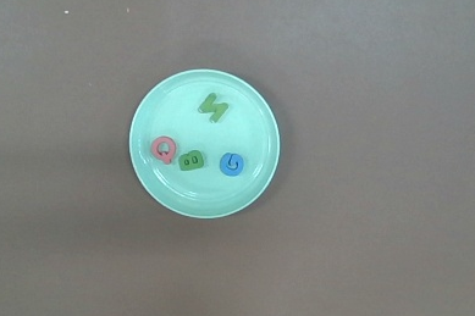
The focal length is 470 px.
In the real world, how wide is the green plate? (Unit: centimetres)
Answer:
19.7 centimetres.
For this image, determine the depth of the green plate. (Unit: centimetres)
Answer:
64.1 centimetres.
